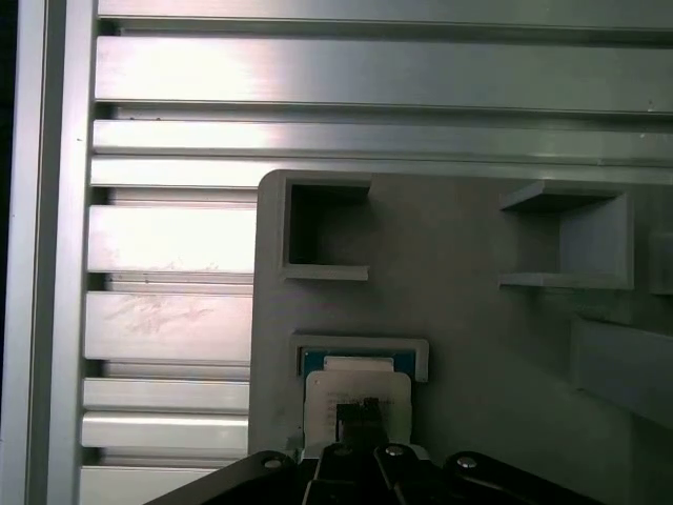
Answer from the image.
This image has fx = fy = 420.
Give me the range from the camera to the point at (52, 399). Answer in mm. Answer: 190 mm
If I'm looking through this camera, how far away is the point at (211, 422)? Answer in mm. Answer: 190 mm
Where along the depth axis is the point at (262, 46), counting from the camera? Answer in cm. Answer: 19.4 cm
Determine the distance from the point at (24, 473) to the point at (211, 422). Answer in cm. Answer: 8.8 cm
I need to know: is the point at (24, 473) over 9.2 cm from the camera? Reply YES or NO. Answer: YES
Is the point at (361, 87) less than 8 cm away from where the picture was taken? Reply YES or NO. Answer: NO
